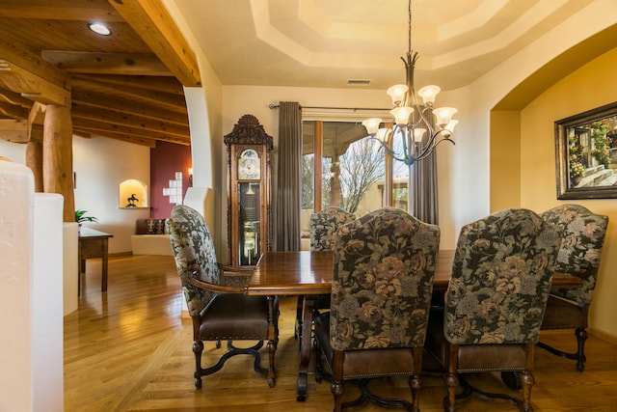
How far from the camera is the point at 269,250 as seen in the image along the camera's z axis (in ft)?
10.9

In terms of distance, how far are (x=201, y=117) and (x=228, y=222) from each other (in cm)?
116

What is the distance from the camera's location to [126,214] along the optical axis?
6.70 meters

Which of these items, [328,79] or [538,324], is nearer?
[538,324]

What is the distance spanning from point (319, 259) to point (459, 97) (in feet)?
10.1

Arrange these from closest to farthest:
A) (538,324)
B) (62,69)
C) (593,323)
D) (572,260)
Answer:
(538,324), (572,260), (593,323), (62,69)

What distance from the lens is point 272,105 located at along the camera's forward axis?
362 cm

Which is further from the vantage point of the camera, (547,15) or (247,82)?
(247,82)

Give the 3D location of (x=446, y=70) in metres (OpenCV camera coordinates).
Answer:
(1.60, -1.56, 3.30)

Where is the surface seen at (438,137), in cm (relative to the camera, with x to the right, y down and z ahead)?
(178, -94, 391)

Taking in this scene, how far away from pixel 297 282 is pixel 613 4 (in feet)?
10.0

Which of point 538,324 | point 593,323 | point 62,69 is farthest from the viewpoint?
point 62,69

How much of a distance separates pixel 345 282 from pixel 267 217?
6.84 feet

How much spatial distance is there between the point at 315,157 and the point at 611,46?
294cm

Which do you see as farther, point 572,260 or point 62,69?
point 62,69

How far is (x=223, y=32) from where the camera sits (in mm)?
2547

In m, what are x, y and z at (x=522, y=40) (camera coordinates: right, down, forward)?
(2.05, -1.59, 2.74)

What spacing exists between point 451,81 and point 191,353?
160 inches

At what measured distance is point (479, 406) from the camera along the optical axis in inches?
64.7

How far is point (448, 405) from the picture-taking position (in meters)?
1.54

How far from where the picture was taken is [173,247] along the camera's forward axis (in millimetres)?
1698

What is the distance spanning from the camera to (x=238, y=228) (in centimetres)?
326

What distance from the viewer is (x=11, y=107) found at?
15.8ft
